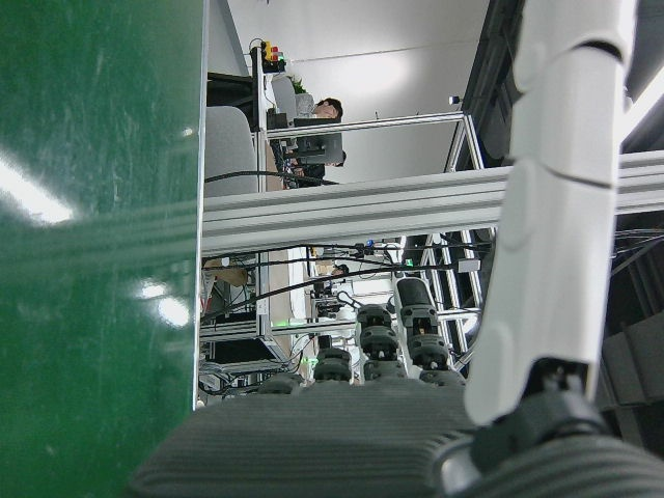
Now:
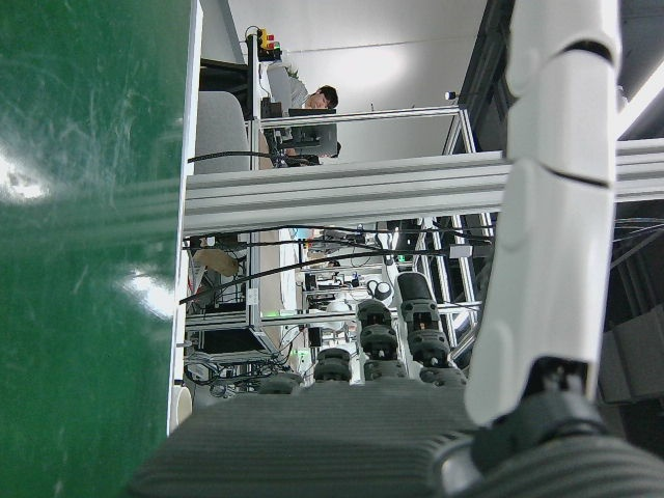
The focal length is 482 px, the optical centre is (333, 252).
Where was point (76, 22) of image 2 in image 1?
[98, 70]
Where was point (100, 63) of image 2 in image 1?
[120, 106]
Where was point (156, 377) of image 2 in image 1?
[177, 401]
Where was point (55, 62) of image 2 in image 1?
[81, 112]
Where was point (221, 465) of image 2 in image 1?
on the gripper
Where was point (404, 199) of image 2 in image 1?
[412, 217]
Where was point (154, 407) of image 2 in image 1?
hidden
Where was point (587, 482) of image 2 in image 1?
on the gripper
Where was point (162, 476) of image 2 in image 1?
on the gripper
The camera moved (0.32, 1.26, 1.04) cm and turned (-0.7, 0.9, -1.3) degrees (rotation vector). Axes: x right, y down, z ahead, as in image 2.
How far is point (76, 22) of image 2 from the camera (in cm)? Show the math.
In image 1: (98, 70)
Lens distortion: small
Without the rotation = (98, 70) rotated by (0.7, -0.9, 1.3) degrees = (92, 56)
Parallax in y = 56 - 22 = 34 px
Pixels from centre = 56 - 252 = -196 px
Depth = (focal length · move down - pixels from centre · move ahead) / parallax = (482 · 1.26 - (-196) · 1.04) / 34 = (607.32 - (-203.84)) / 34 = 811.16 / 34 = 23.9 cm
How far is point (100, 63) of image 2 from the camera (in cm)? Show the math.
In image 1: (120, 106)
Lens distortion: small
Without the rotation = (120, 106) rotated by (0.7, -0.9, 1.3) degrees = (114, 94)
Parallax in y = 94 - 63 = 31 px
Pixels from centre = 94 - 252 = -158 px
Depth = (focal length · move down - pixels from centre · move ahead) / parallax = (482 · 1.26 - (-158) · 1.04) / 31 = (607.32 - (-164.32)) / 31 = 771.64 / 31 = 24.9 cm
